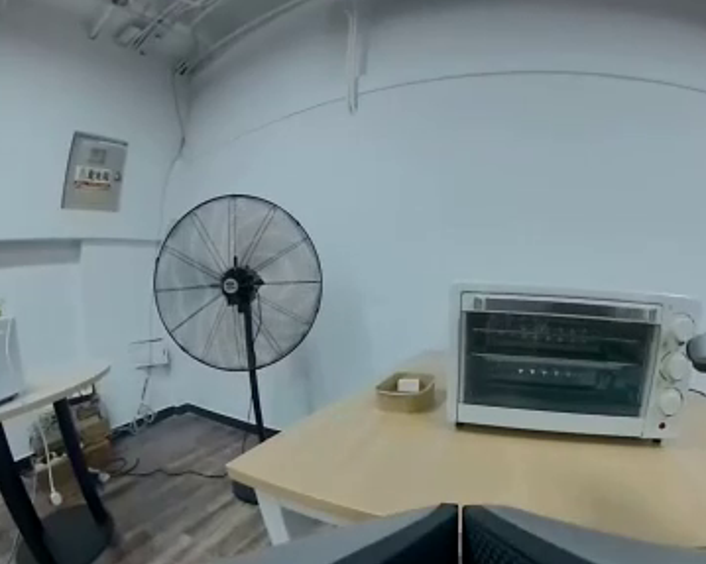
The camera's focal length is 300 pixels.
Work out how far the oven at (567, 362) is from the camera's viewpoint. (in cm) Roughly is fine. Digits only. 39
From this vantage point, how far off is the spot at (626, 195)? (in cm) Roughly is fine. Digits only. 96
